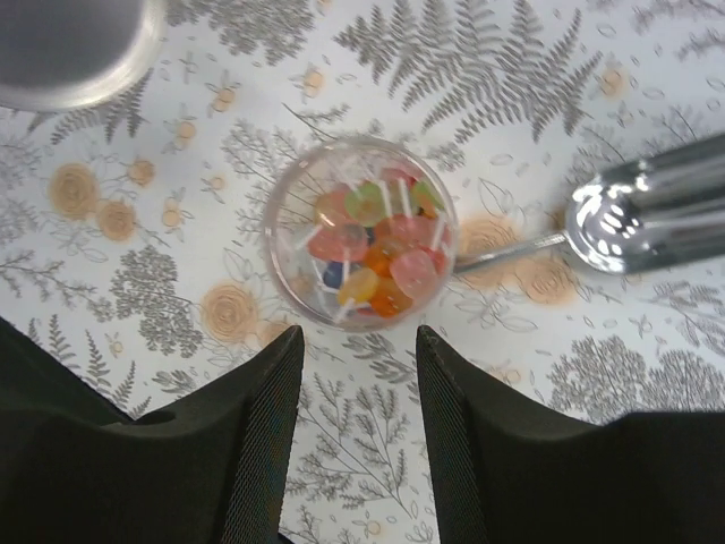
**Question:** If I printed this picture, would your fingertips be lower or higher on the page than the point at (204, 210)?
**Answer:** lower

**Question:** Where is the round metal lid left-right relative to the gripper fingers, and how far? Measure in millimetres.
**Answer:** 103 left

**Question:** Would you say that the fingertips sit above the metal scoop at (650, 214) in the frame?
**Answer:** no

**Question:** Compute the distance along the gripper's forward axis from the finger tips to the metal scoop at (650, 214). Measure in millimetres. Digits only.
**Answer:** 88

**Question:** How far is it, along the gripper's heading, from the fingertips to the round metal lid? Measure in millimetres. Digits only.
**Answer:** 80

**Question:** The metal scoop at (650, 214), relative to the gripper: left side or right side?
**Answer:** right

